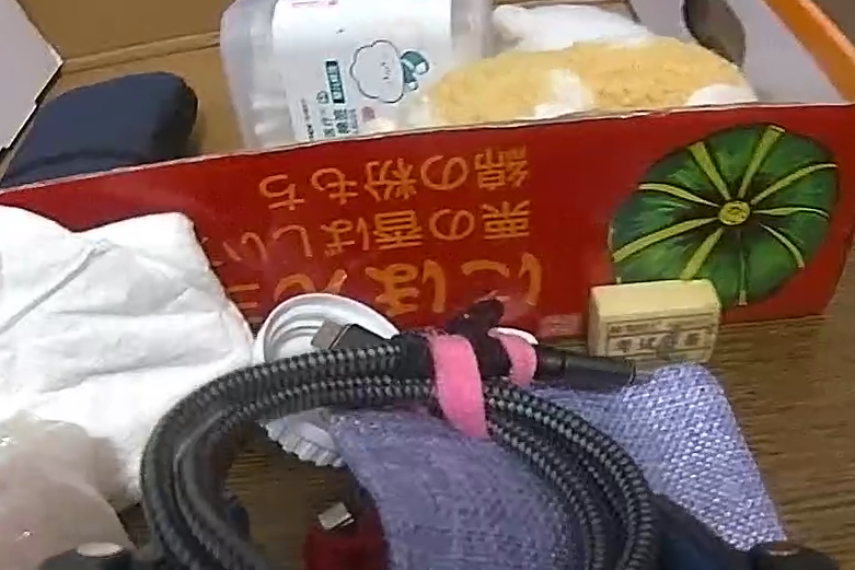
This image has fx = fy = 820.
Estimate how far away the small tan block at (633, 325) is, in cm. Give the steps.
Real size ≈ 3.4 cm
Endpoints: (587, 329), (720, 320)
Apparent size = sqrt((720 - 587)^2 + (329 - 320)^2) = 133 px
Distance = focal length * real size / apparent size = 820 * 3.4 / 133 = 21.0 cm
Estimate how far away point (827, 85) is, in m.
0.19
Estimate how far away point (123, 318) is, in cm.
16.7
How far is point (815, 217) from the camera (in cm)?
18.8
